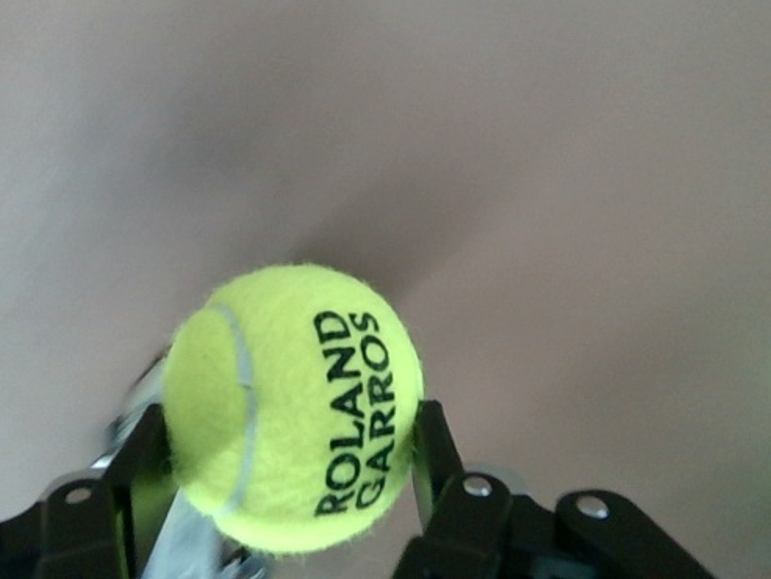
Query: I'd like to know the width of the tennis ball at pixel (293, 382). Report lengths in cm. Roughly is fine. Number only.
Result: 6
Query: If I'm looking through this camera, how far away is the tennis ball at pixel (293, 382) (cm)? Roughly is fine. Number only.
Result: 12
